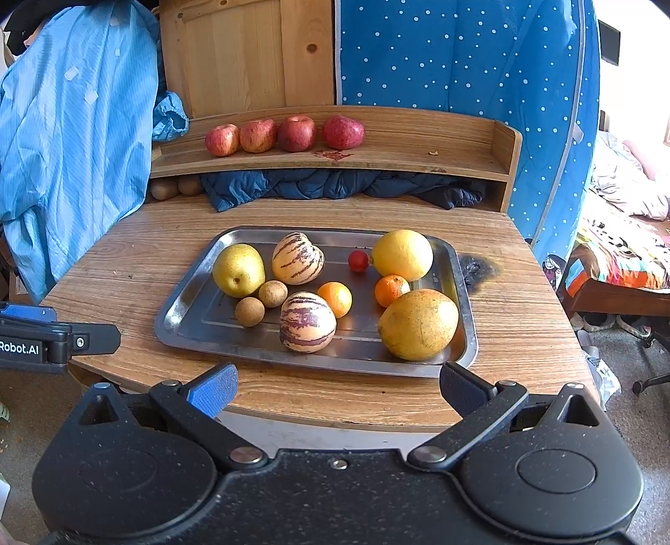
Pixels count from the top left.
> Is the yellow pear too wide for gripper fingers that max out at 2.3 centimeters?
yes
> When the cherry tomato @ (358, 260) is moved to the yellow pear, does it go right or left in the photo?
left
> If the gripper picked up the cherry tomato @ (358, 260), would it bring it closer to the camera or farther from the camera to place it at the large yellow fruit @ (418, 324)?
closer
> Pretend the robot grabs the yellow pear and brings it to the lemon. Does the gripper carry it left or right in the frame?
right
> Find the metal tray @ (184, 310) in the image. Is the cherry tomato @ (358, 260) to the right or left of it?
right
